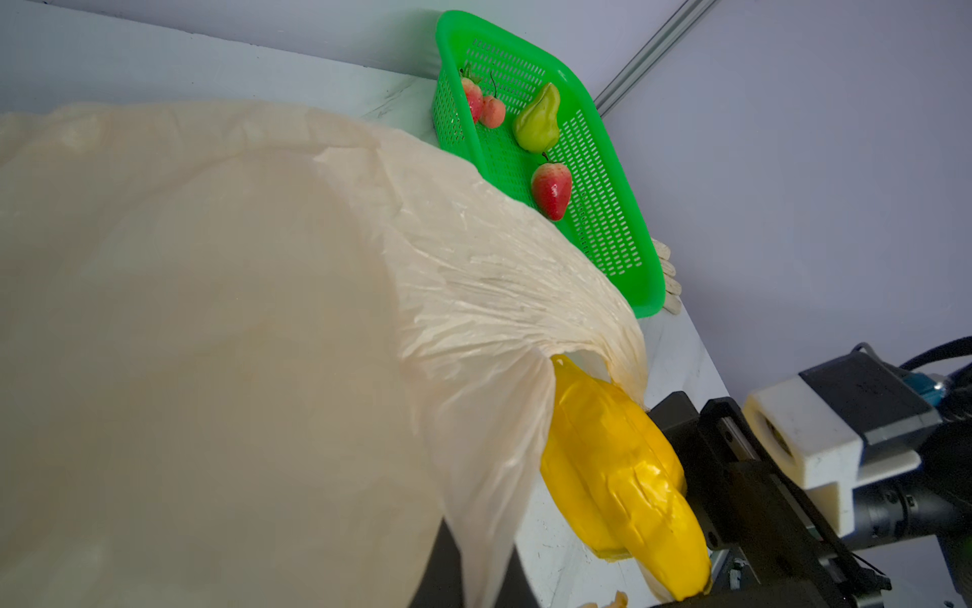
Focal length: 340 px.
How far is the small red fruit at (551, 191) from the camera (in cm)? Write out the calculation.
Real size ≈ 5.5 cm
Edges: (532, 190), (570, 193)
Apparent size = √((570 − 532)² + (193 − 190)²) = 38 px
Depth = focal length × real size / apparent size = 340 × 5.5 / 38 = 49.2 cm
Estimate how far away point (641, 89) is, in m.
0.697
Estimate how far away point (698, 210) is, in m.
0.665
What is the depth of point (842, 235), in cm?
52.8
